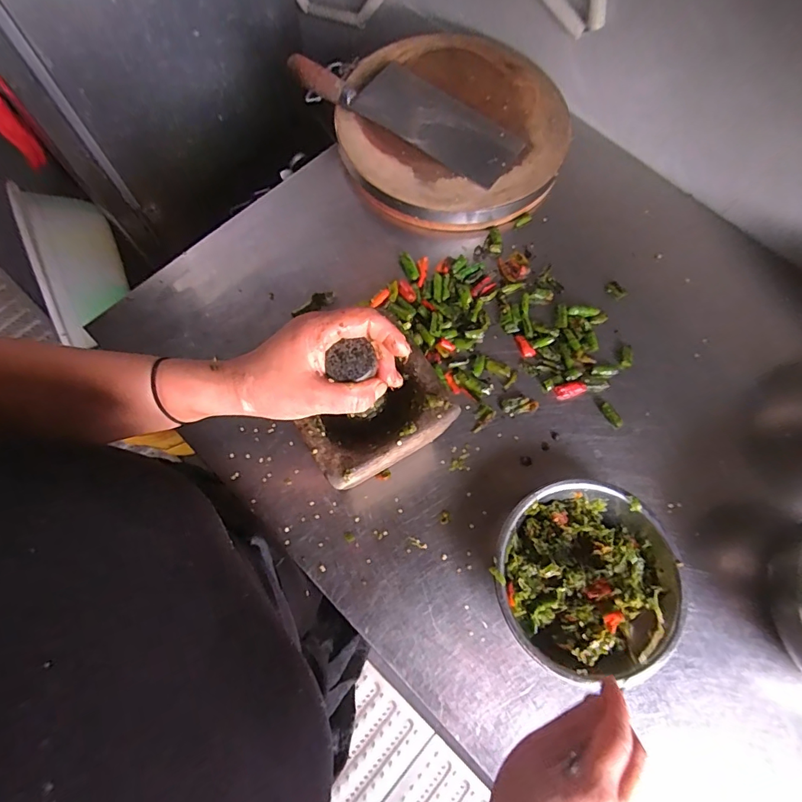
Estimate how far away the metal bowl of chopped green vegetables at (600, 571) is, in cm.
45.6
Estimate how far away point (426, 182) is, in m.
0.630
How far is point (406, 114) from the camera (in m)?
0.609
